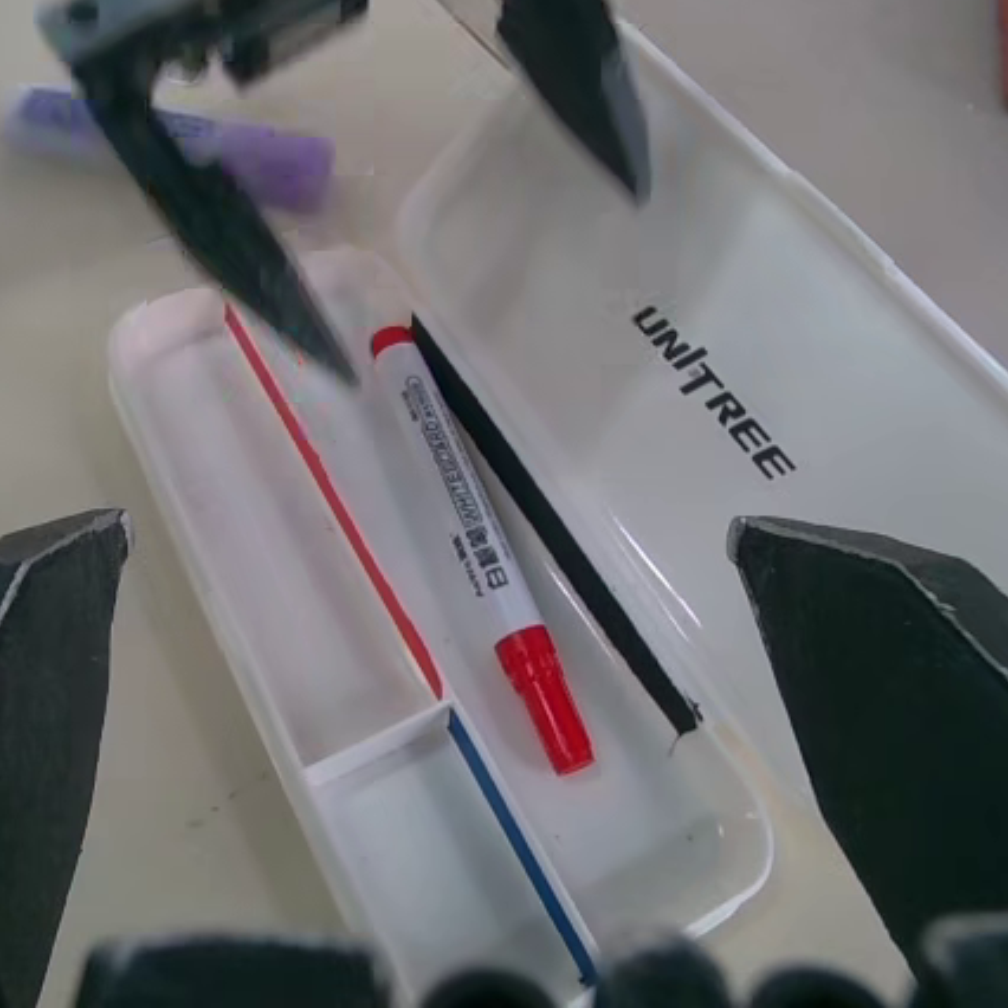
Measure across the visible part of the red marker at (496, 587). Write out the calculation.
Real size ≈ 12.9 cm
Edges: (381, 330), (578, 768)
Apparent size = √((578 - 381)² + (768 - 330)²) = 480 px
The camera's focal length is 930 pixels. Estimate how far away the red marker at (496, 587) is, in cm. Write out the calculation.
Distance = focal length · real size / apparent size = 930 · 12.9 / 480 = 25.0 cm
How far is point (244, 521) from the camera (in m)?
0.238
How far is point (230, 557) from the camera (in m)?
0.232
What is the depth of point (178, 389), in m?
0.259
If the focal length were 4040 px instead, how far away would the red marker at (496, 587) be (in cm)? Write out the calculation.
Distance = focal length · real size / apparent size = 4040 · 12.9 / 480 = 108.6 cm
